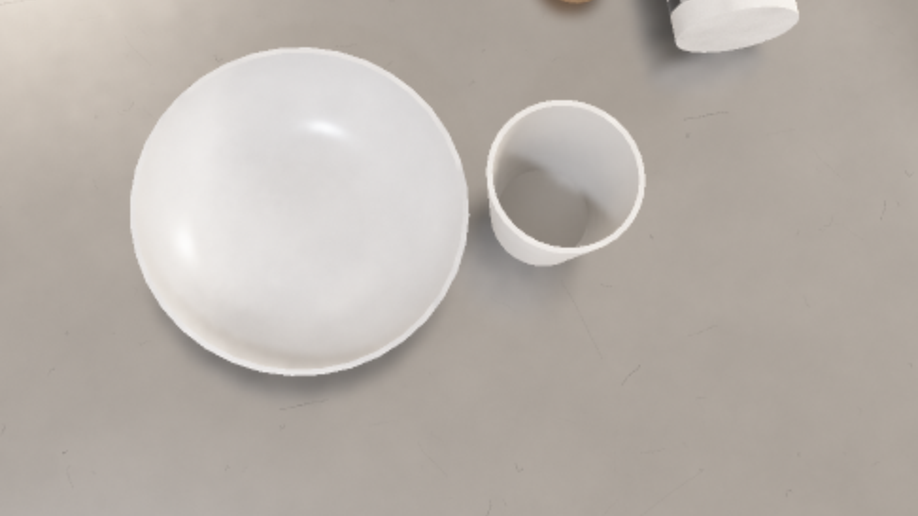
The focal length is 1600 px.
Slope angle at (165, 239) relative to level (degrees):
46
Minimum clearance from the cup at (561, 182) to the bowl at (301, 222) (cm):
1.1
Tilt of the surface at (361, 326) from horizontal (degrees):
39
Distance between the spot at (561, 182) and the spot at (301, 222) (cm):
14.8
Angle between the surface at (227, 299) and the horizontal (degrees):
30
